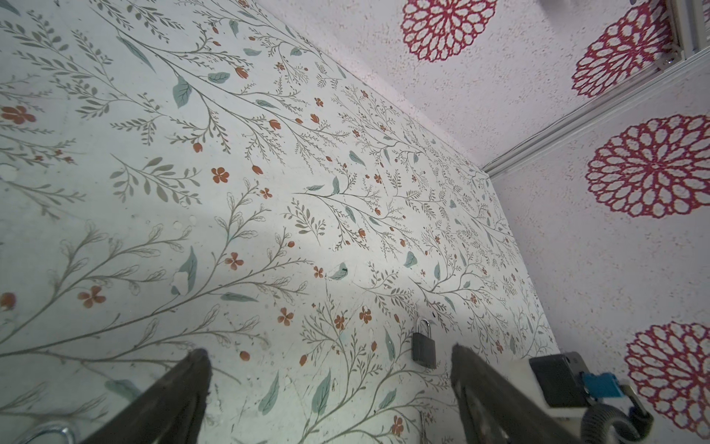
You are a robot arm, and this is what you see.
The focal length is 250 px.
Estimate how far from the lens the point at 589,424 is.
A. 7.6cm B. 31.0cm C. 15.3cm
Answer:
C
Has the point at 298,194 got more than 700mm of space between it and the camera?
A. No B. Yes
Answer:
A
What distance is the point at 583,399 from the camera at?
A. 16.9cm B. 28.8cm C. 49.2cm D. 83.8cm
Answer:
A
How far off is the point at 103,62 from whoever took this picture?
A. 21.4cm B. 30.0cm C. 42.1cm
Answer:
A
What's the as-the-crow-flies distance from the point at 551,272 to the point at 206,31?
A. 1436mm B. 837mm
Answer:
B
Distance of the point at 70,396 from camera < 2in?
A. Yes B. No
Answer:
B
